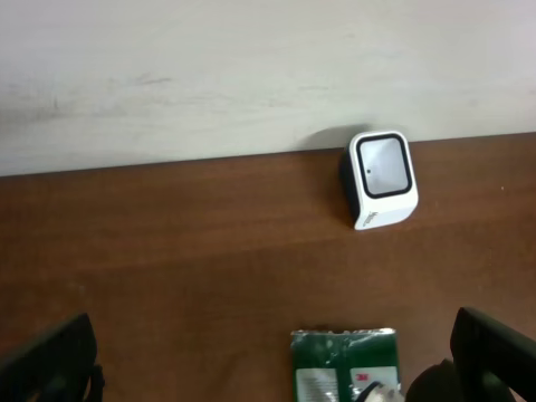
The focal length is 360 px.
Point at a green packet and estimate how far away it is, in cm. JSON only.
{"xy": [347, 361], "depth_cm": 46.0}
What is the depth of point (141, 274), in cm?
47.6
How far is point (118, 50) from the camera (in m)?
0.344
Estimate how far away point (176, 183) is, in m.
0.533
